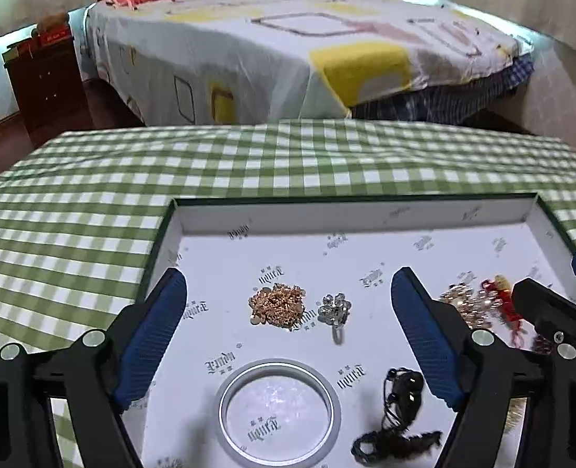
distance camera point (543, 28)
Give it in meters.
Maybe 0.894 metres.
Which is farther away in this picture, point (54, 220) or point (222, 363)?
I think point (54, 220).
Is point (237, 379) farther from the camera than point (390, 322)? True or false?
false
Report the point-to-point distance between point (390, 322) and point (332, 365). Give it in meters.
About 0.049 metres apart.
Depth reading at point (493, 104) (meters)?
Around 1.358 metres.
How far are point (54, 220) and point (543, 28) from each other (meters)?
About 1.796 metres, straight-line.
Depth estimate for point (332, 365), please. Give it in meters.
0.183 metres or so.
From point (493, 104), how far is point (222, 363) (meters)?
Just about 1.797 metres.
